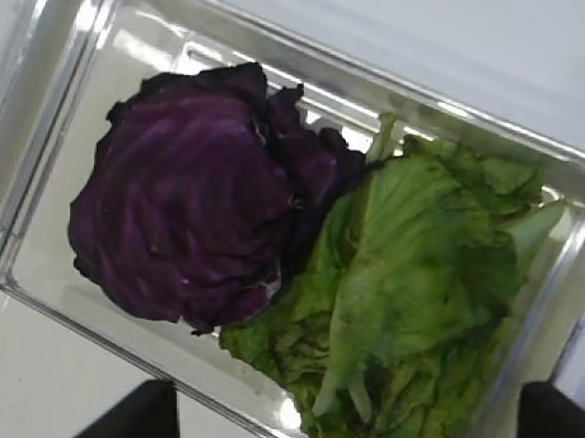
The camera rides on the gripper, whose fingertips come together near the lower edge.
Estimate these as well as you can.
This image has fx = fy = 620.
### How far to the side of the end effector does the cabbage lie?
left by 0.058 metres

### Tell me the distance between the camera and the cabbage.
0.226 metres

